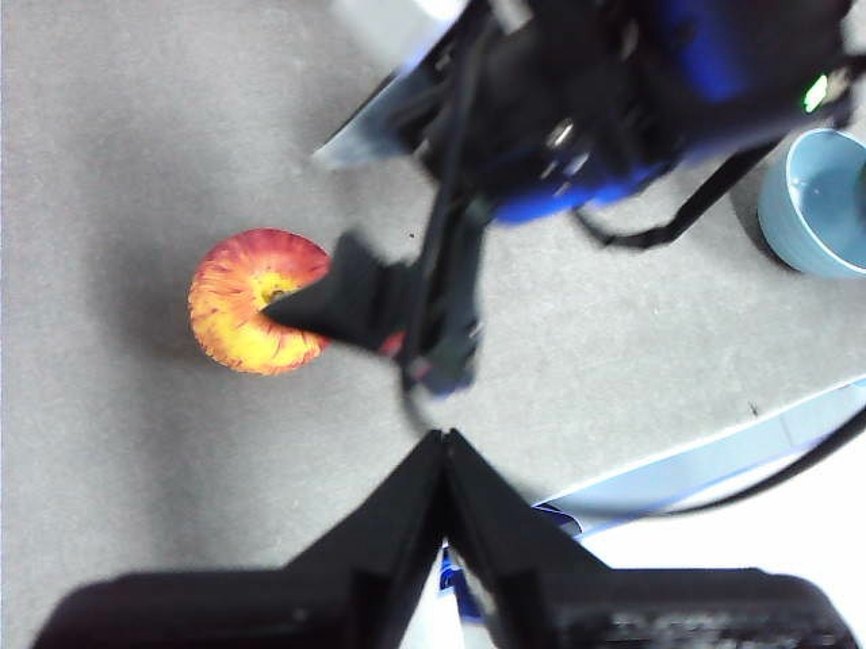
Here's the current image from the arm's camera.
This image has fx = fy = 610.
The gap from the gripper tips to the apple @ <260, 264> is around 20.0 centimeters.
